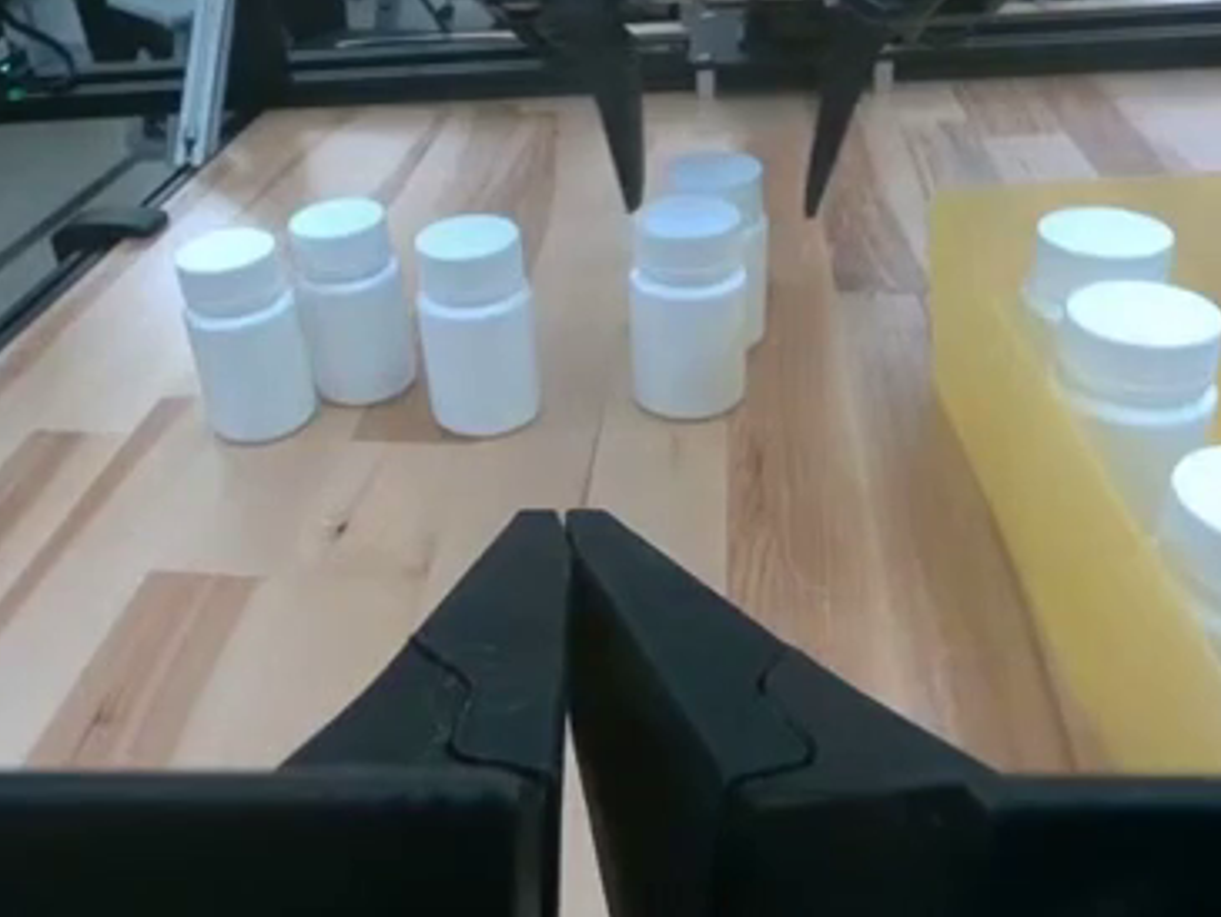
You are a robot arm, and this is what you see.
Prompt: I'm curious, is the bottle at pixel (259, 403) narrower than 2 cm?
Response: No

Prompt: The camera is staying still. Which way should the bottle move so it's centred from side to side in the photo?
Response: right

